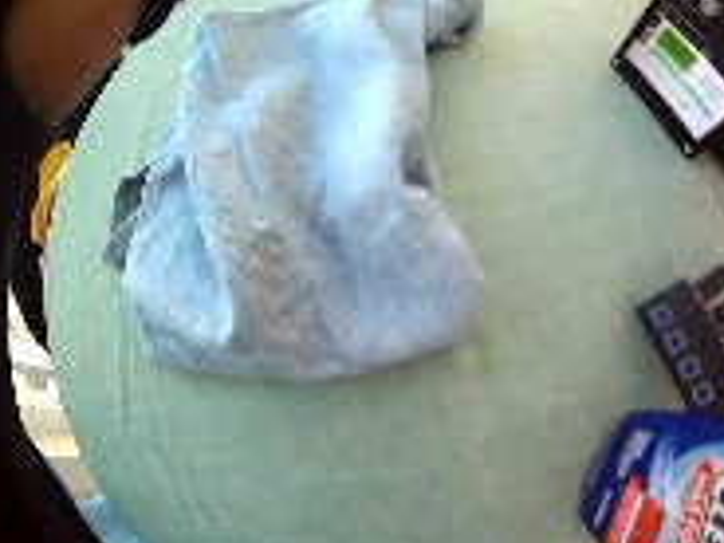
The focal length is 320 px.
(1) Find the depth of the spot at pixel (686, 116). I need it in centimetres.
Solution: 15.1 cm
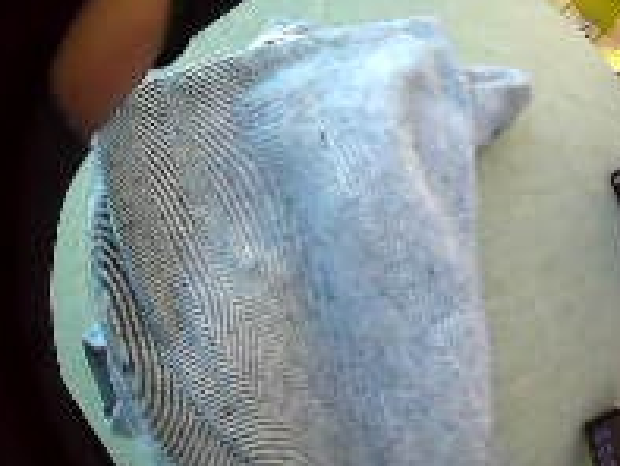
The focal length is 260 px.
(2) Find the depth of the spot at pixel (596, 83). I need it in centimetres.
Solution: 14.0 cm
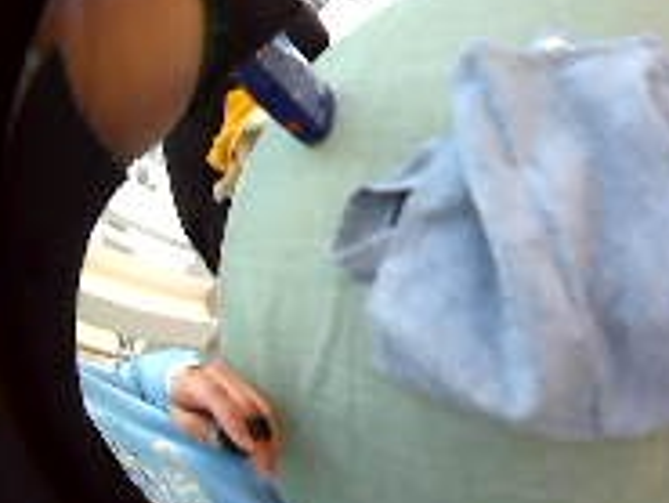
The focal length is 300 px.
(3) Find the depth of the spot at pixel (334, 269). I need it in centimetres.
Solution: 25.9 cm
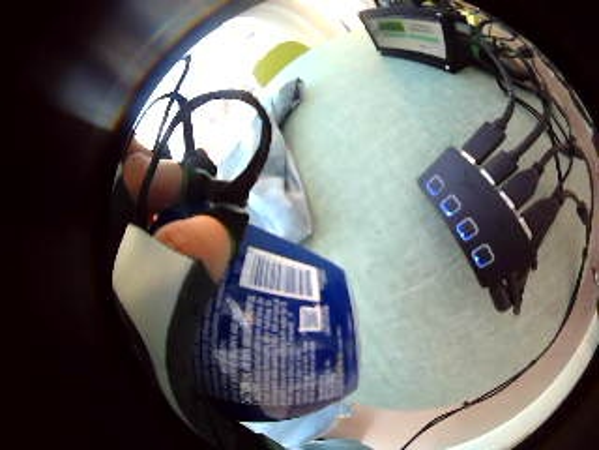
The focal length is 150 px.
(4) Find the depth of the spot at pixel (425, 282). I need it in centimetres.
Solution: 11.3 cm
